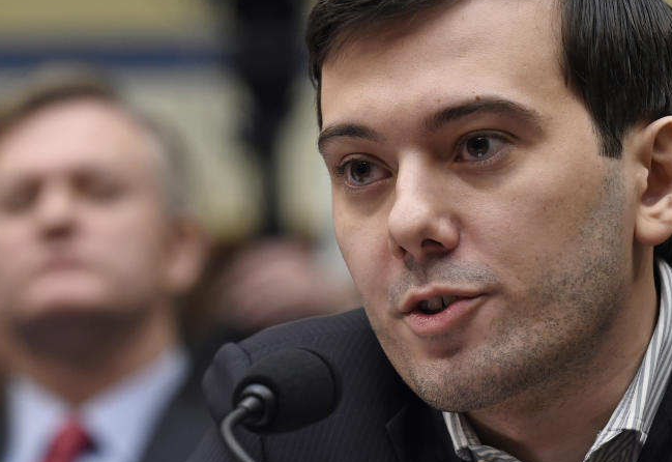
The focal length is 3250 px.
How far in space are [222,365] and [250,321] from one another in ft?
10.1

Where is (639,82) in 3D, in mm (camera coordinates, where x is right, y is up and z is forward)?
(287, 141, 3069)

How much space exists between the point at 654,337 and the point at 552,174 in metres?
0.35

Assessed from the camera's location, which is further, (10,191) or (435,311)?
(10,191)

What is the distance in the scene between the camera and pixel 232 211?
1034 centimetres

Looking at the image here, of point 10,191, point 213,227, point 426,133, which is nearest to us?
point 426,133

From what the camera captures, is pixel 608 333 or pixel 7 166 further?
pixel 7 166

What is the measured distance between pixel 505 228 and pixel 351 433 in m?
0.48

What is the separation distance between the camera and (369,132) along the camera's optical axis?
285 centimetres

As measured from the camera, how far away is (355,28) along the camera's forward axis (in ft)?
9.59

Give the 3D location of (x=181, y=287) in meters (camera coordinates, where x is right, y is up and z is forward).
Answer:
(-0.30, -0.11, 6.23)

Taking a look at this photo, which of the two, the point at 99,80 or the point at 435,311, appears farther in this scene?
the point at 99,80

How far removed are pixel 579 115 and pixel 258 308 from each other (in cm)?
350

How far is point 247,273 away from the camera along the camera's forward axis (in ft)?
21.6

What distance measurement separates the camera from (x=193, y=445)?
538 cm

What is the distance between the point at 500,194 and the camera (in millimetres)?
2825

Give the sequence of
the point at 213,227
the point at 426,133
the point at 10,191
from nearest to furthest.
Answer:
the point at 426,133 < the point at 10,191 < the point at 213,227

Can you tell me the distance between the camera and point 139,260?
5.92 metres

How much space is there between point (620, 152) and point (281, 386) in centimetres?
46

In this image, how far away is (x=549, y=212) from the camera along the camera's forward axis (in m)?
2.87

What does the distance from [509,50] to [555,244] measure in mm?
178

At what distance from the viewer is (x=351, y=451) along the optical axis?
3217 millimetres

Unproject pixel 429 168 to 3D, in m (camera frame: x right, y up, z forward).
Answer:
(0.08, 0.05, 2.84)
